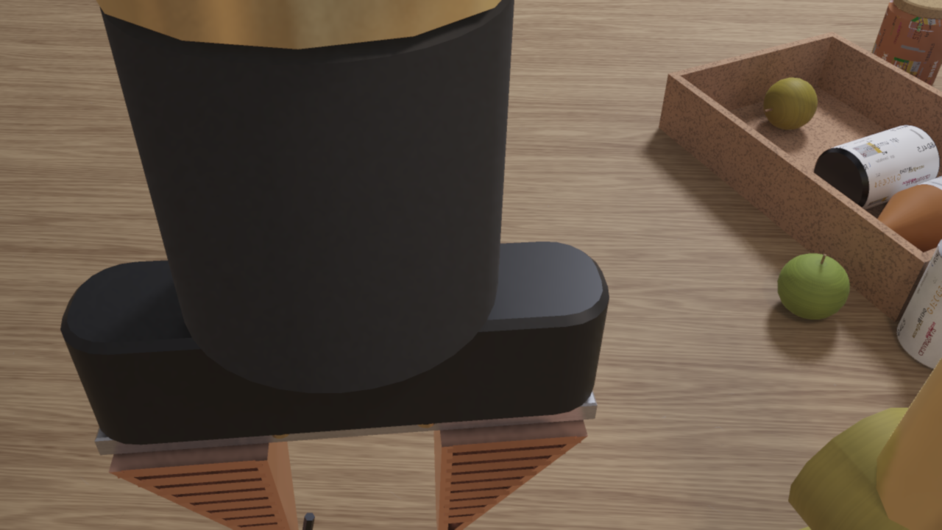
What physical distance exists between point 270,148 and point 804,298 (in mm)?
702

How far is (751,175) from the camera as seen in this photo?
0.887 metres

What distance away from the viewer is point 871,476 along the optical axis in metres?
0.443

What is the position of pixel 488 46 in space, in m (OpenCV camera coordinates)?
(0.003, -0.034, 0.126)

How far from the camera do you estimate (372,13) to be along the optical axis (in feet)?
0.352

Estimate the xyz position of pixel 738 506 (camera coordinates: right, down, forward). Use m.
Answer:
(0.204, 0.184, 0.617)

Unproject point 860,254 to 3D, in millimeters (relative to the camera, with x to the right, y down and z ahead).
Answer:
(374, -10, 778)

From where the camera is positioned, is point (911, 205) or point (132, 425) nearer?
point (132, 425)

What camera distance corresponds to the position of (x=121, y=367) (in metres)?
0.167

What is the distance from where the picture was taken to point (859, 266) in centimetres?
78.3

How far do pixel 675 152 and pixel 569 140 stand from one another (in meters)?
0.128

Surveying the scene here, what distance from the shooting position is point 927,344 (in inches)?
27.79

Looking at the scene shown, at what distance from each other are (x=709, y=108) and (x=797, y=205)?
0.158 m

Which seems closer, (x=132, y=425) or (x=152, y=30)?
(x=152, y=30)

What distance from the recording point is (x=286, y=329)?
5.56 inches

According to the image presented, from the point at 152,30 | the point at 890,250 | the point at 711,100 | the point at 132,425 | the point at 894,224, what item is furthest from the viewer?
the point at 711,100

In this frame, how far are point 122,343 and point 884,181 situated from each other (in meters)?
0.845

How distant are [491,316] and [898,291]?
696mm

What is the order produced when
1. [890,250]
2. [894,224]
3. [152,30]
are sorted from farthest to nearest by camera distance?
[894,224], [890,250], [152,30]

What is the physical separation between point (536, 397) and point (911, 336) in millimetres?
653

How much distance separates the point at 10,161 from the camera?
965 millimetres

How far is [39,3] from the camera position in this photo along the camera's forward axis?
1302 mm
